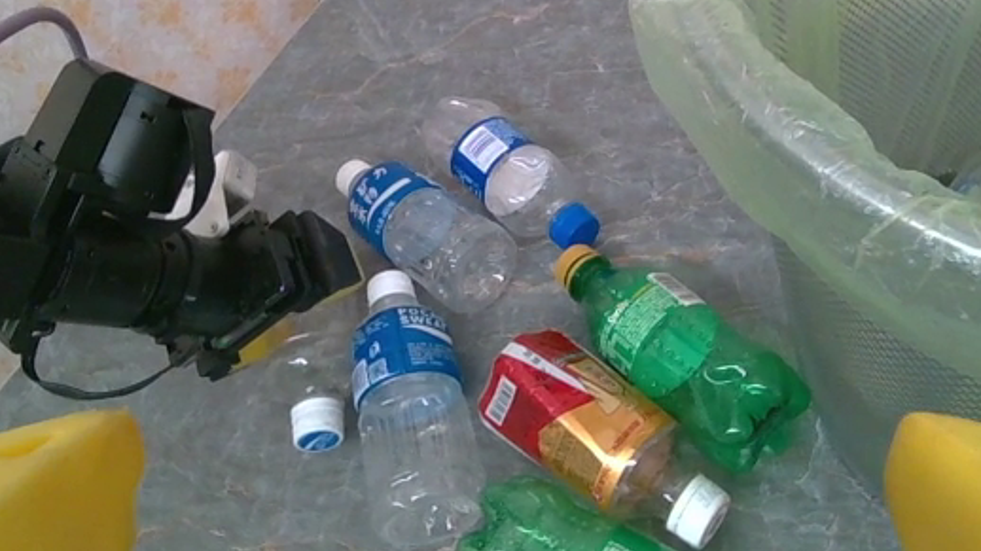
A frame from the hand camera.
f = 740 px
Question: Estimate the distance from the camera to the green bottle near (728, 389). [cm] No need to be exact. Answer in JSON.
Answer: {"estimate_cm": 35}

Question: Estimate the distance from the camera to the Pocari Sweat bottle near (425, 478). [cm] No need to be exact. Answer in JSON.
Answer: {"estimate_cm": 39}

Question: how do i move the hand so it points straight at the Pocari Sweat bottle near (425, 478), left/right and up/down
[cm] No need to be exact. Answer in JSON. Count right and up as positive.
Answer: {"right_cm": -5, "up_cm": -25}

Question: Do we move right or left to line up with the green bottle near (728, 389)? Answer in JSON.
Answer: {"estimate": "right"}

